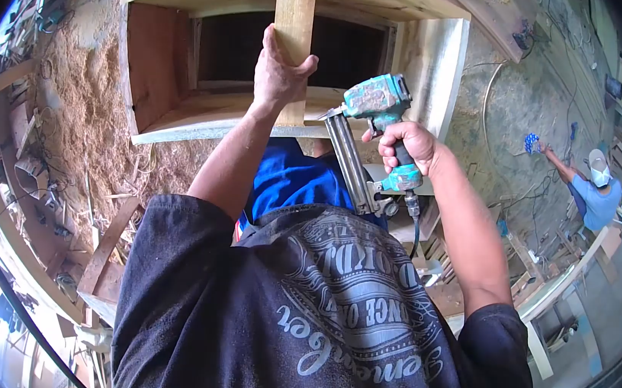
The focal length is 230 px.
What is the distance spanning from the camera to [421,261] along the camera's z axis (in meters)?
1.191

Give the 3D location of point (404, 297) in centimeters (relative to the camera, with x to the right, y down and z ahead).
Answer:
(11.1, 12.1, 24.0)

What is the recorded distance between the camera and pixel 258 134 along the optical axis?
1.090 feet

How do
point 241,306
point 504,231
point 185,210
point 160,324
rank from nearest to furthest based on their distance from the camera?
1. point 160,324
2. point 241,306
3. point 185,210
4. point 504,231

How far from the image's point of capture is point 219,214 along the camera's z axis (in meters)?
0.278

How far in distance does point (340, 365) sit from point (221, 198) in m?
0.240

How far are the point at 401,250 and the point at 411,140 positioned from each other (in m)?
0.169

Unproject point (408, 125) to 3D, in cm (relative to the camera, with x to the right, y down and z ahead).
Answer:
(14.9, -10.6, 32.7)

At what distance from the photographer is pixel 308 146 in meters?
1.227

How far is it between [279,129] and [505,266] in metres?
0.456

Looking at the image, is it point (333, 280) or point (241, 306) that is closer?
point (241, 306)

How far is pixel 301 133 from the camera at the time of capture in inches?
17.57

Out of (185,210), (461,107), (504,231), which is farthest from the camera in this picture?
(504,231)

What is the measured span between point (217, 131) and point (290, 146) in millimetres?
205

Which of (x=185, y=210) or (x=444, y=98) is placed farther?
(x=444, y=98)

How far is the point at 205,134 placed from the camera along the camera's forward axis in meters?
0.421

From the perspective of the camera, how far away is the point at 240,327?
0.171 metres

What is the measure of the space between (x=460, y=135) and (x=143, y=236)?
1.635 meters

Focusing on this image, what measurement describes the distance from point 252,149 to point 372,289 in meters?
0.244

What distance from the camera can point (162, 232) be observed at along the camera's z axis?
225mm

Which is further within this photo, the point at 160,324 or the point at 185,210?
the point at 185,210

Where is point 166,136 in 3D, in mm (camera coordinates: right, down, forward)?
(-298, -124, 409)

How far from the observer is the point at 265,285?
219 millimetres
